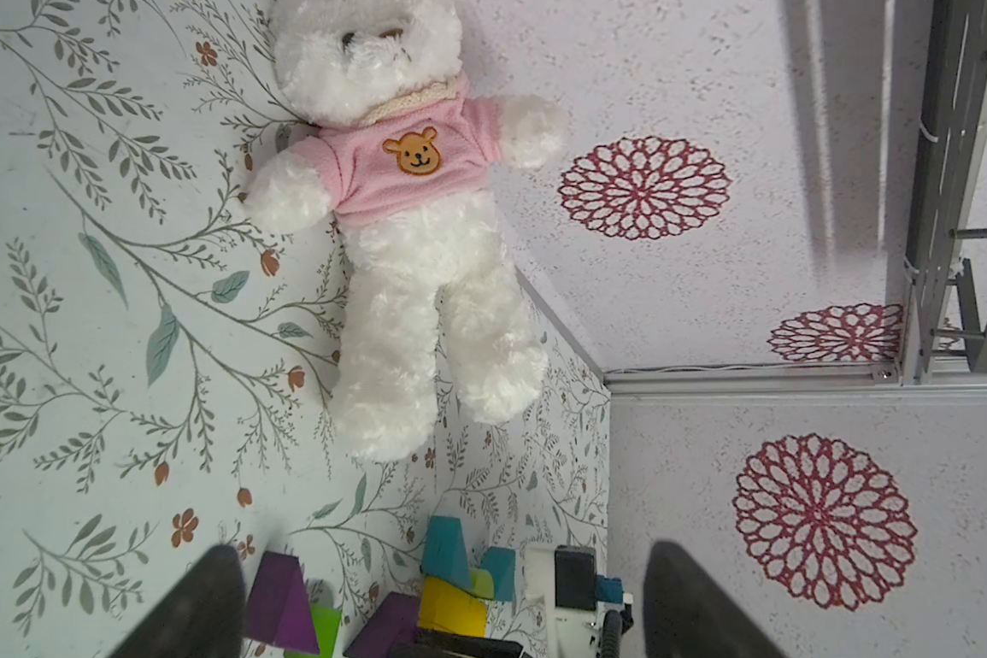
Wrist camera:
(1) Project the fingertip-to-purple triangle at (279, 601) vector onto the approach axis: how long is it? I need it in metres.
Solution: 0.138 m
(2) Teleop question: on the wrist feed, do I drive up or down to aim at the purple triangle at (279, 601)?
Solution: down
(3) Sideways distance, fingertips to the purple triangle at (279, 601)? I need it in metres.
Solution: left: 0.096 m
